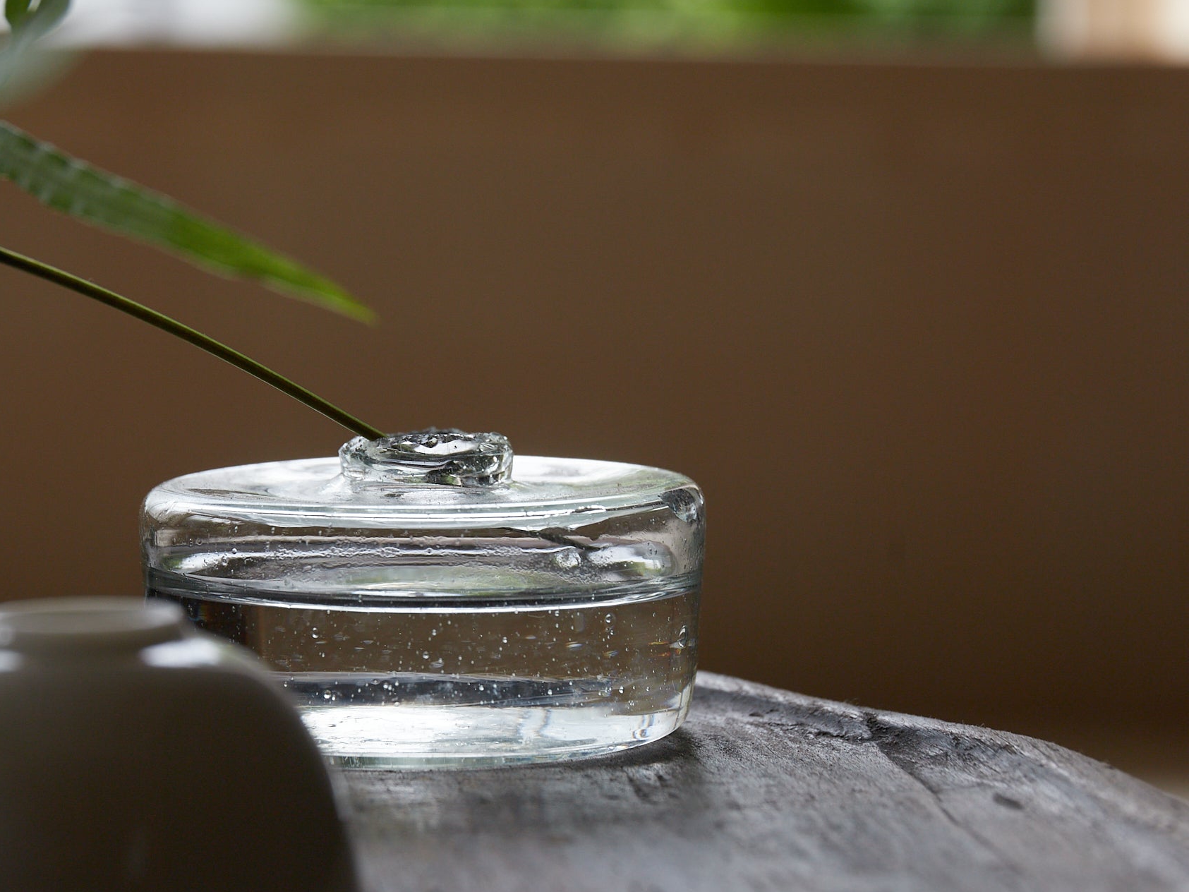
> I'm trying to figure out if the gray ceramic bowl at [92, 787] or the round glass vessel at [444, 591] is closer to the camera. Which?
gray ceramic bowl
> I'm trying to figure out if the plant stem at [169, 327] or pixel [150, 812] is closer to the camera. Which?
pixel [150, 812]
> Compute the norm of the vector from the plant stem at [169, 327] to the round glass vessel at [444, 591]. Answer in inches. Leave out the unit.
3
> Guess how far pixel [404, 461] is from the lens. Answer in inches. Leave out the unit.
27
